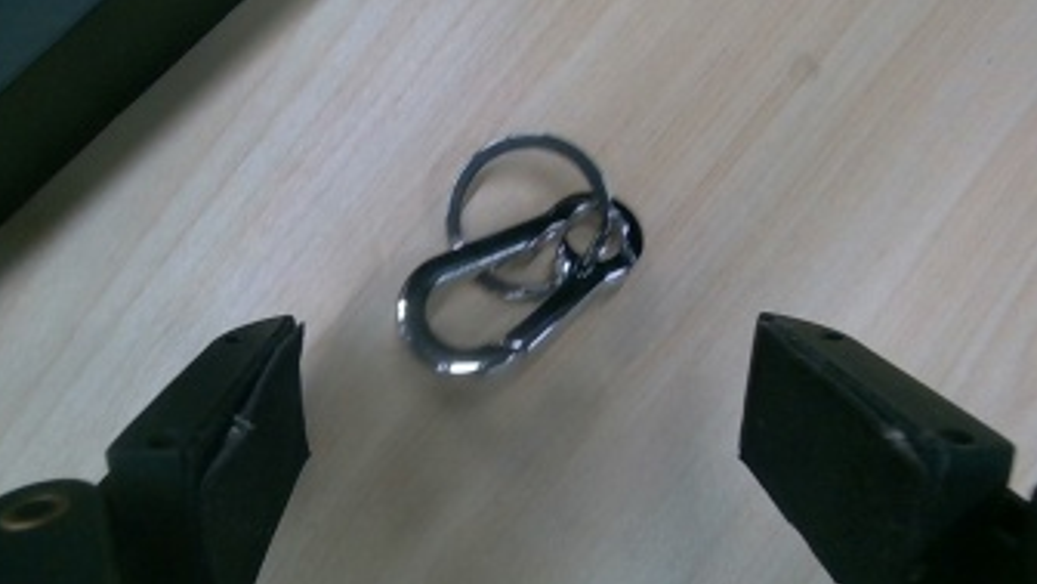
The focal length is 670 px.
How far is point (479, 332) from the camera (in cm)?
12.7
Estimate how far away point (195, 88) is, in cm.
12.0
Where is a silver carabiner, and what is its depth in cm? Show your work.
Location: (594, 270)
Opposite edges: (406, 339), (640, 235)
Apparent size = sqrt((640 - 406)^2 + (339 - 235)^2) = 256 px
Real size ≈ 4.9 cm
Depth = focal length * real size / apparent size = 670 * 4.9 / 256 = 12.8 cm
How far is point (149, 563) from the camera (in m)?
0.066
